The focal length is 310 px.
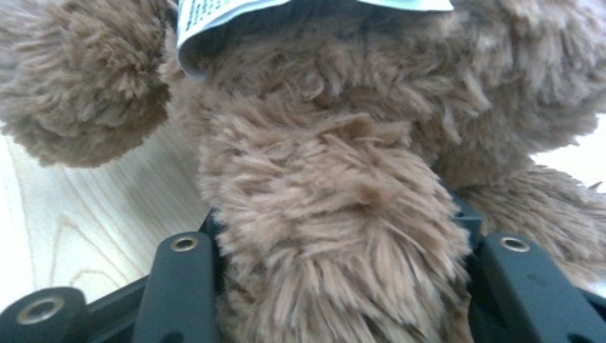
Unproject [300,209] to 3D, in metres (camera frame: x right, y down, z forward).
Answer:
(0.000, 0.008, 0.067)

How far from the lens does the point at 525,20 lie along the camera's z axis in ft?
0.23

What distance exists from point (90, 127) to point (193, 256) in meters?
0.07

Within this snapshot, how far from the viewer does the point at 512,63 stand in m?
0.07

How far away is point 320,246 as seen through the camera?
6.3cm

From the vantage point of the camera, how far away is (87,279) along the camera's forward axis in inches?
4.79

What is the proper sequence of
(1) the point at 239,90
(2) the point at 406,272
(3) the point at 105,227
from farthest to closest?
1. (3) the point at 105,227
2. (1) the point at 239,90
3. (2) the point at 406,272

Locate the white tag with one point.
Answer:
[233,12]

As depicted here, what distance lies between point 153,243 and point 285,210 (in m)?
0.09

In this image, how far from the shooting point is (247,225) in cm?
6.7

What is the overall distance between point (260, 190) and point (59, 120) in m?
0.08

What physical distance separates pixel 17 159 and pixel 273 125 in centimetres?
15.9

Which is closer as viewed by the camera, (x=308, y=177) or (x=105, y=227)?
(x=308, y=177)

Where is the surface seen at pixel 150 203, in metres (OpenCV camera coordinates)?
(-0.073, 0.016, 0.150)

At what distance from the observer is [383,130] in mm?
78

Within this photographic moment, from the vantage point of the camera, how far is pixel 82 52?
0.10m

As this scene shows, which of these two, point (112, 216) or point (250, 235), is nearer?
point (250, 235)

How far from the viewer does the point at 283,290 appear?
0.06 metres
